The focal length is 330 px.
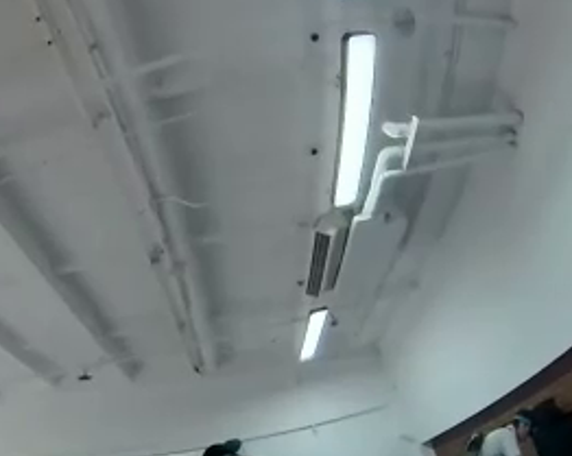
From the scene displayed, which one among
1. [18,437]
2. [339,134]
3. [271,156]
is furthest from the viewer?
[18,437]

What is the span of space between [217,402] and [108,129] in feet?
14.909

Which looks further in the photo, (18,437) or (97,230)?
(18,437)

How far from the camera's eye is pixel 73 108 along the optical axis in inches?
80.05

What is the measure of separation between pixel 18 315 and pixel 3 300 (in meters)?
0.362

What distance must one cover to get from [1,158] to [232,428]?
489.7 cm

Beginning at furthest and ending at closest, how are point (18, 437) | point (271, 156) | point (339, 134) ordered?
1. point (18, 437)
2. point (271, 156)
3. point (339, 134)

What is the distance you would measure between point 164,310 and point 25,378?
121.00 inches

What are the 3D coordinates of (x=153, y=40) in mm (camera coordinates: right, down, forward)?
(-727, -1256, 1984)

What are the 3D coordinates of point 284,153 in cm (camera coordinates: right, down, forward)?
(0.5, -61.6, 294.8)

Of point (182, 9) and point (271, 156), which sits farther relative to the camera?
point (271, 156)

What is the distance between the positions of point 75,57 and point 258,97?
129.9cm

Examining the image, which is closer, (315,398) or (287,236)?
(287,236)

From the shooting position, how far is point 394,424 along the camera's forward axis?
497.8 cm

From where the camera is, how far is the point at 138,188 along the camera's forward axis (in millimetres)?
2458

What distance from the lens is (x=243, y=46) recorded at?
2256mm

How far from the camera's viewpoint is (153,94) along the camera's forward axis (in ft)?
7.178

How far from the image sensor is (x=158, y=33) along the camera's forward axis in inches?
77.69

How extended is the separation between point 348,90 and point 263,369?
457.7 centimetres

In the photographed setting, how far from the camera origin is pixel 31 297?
9.760 ft

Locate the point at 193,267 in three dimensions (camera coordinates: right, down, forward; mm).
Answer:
(-930, 391, 3355)

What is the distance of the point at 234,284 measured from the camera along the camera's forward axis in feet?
12.832

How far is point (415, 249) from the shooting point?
14.258ft
